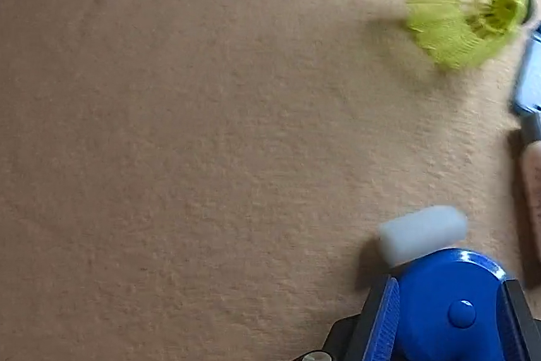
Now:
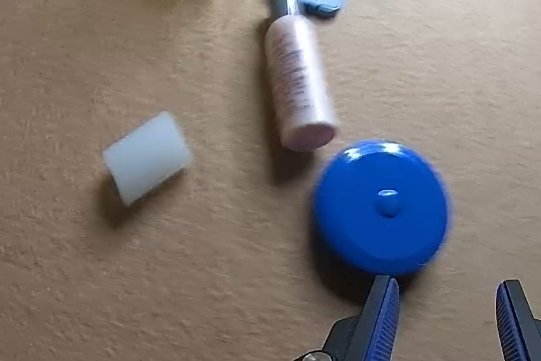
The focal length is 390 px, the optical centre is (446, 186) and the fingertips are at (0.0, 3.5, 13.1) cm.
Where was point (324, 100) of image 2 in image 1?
out of view
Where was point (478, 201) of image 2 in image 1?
out of view
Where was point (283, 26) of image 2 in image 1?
out of view
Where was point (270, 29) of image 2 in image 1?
[528, 150]
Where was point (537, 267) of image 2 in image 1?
out of view
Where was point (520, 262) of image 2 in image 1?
out of view
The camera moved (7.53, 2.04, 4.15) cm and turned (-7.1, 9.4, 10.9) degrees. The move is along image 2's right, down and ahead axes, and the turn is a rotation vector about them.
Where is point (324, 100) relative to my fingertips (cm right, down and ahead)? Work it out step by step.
Match in image 1: out of view, so can't triangulate
Depth ~ 13.2 cm
Right of the camera ~ -4.4 cm
Down from the camera ~ -3.1 cm
Offset = (right, down, depth) - fingertips = (-4.4, -3.1, 13.2) - (0.0, 3.5, 13.1) = (-4.4, -6.6, 0.1) cm
Would the fingertips close on that exact spot? no
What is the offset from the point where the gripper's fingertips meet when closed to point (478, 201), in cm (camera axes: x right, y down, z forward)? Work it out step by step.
Match in image 1: out of view, so can't triangulate
Depth ~ 17.3 cm
Right of the camera = (x - centre x) * depth / focal length = (478 - 446) * 17.3 / 390 = 1.4 cm
Down from the camera = (y - centre y) * depth / focal length = (201 - 186) * 17.3 / 390 = 0.7 cm
Offset = (right, down, depth) - fingertips = (1.4, 0.7, 17.3) - (0.0, 3.5, 13.1) = (1.4, -2.8, 4.2) cm
Would the fingertips close on that exact spot? no
